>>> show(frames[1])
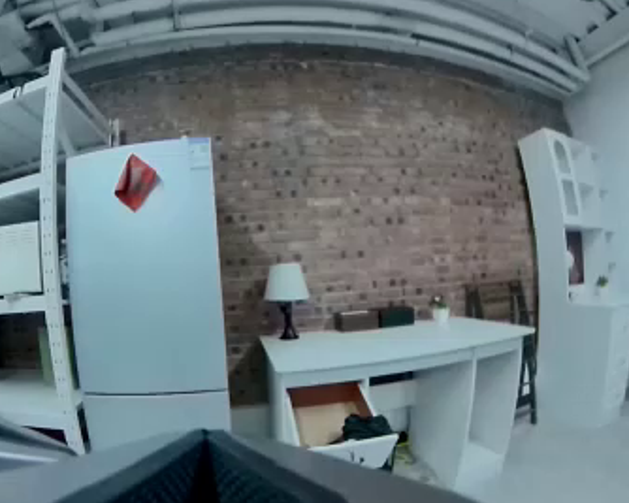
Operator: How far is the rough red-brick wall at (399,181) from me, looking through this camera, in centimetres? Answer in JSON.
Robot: {"result_cm": 179}
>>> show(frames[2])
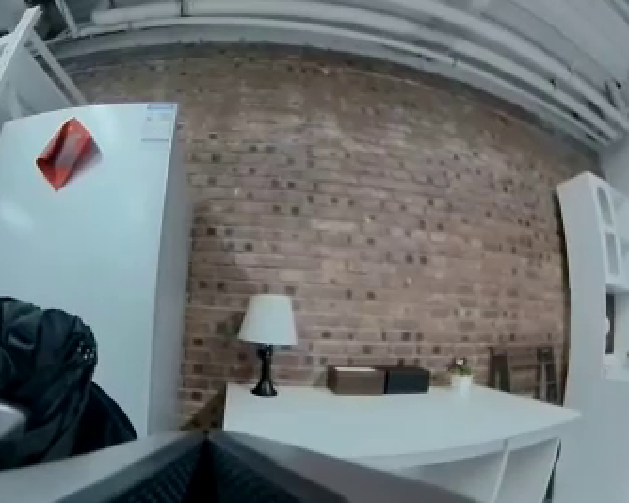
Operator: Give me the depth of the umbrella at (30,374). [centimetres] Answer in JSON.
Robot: {"result_cm": 9}
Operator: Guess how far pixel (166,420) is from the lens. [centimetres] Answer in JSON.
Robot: {"result_cm": 65}
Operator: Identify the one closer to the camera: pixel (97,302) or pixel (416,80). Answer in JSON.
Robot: {"result": "pixel (97,302)"}
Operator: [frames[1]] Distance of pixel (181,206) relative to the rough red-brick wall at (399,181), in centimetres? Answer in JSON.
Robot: {"result_cm": 137}
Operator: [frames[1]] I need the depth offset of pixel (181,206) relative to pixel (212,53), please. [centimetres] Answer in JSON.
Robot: {"result_cm": -76}
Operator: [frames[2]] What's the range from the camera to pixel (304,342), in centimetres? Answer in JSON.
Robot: {"result_cm": 116}
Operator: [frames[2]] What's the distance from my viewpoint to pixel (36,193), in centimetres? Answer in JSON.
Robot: {"result_cm": 44}
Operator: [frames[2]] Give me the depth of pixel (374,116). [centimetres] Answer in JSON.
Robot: {"result_cm": 154}
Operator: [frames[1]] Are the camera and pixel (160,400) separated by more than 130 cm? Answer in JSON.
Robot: {"result": false}
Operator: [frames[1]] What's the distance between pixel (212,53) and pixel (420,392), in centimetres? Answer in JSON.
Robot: {"result_cm": 233}
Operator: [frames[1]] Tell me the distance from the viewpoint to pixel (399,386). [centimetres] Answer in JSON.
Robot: {"result_cm": 153}
